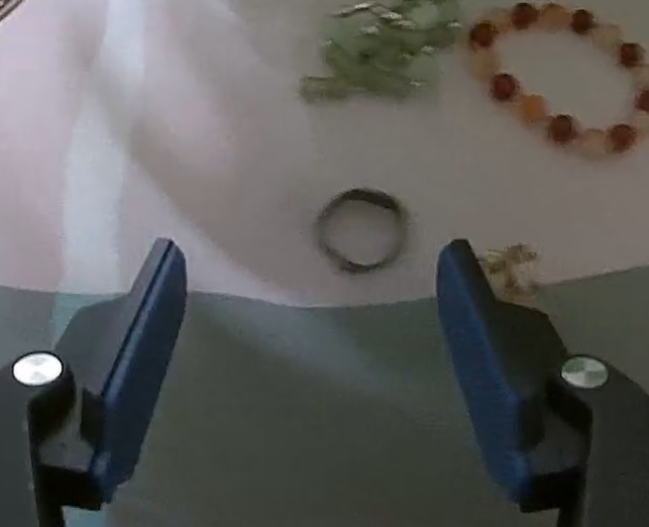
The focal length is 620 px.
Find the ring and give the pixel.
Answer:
(359, 229)

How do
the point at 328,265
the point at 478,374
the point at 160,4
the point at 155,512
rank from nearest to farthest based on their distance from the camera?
1. the point at 478,374
2. the point at 155,512
3. the point at 328,265
4. the point at 160,4

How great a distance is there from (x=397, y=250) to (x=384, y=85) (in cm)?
4.7

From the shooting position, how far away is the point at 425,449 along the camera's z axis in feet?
0.435

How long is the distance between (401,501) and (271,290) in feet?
0.186

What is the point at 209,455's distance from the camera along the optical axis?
0.129m

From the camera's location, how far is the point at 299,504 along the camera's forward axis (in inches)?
5.00

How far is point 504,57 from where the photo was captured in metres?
0.172

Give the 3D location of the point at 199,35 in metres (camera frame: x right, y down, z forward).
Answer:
(-0.036, -0.064, 0.166)

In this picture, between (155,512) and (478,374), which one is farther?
(155,512)

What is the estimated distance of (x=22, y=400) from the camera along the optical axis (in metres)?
0.075

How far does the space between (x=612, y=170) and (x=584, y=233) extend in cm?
2.3

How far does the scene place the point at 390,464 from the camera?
0.431ft

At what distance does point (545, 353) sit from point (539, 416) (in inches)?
0.50

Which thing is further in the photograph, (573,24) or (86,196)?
(573,24)

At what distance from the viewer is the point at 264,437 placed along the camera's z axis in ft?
0.433

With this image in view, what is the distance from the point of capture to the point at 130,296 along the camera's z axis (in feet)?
0.333

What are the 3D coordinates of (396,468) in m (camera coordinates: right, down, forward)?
(0.015, 0.046, 0.131)
